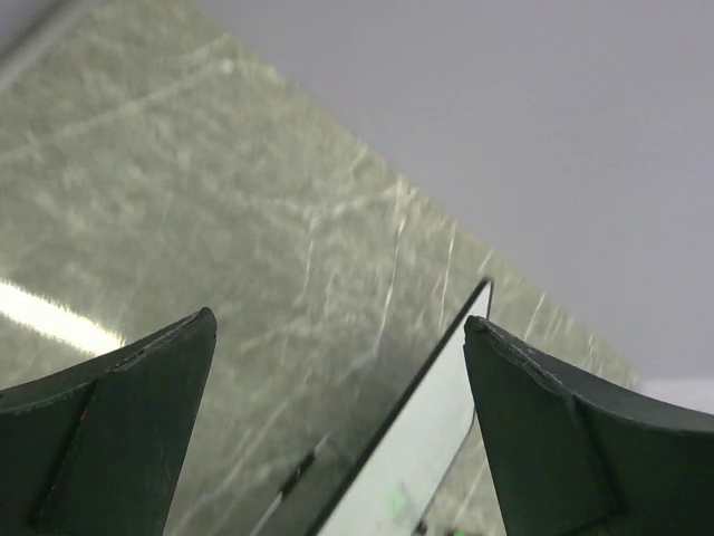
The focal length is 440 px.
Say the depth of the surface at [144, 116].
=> About 46.4 centimetres
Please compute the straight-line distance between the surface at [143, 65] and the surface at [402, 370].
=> About 47.7 centimetres
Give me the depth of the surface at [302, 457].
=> About 48.2 centimetres
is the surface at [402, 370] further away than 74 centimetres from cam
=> No
